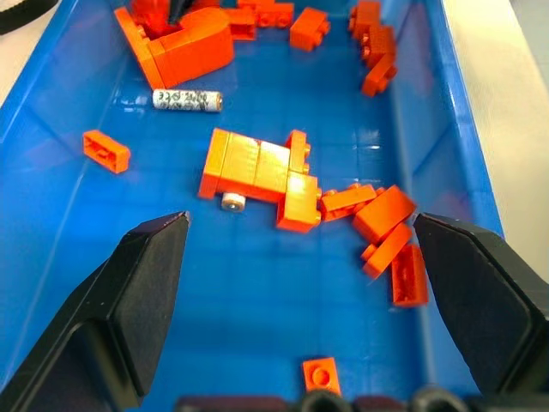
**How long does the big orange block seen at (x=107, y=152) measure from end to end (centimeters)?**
Around 3.2 cm, longest side.

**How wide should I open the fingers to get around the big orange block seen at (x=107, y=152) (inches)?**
0.7 in

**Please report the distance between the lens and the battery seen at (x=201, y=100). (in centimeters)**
Depth: 22.3 cm.

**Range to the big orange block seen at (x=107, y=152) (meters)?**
Its depth is about 0.206 m.

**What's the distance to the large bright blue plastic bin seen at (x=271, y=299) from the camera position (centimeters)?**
Roughly 17.6 cm from the viewpoint.

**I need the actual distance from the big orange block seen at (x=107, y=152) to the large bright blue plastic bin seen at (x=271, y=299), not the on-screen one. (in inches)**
I'd say 5.2 in.

